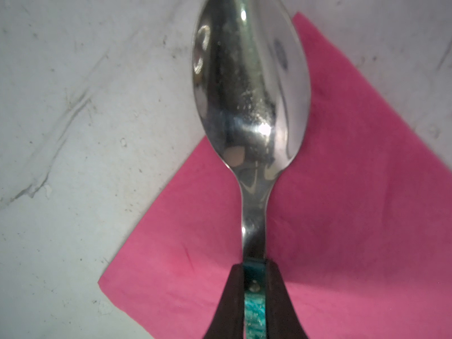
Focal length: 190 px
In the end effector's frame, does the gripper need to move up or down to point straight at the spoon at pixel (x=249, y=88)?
Up.
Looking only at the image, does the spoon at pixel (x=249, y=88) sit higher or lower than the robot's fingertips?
Higher.
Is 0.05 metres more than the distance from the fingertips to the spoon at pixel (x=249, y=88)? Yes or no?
No.
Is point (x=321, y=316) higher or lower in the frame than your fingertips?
Lower.
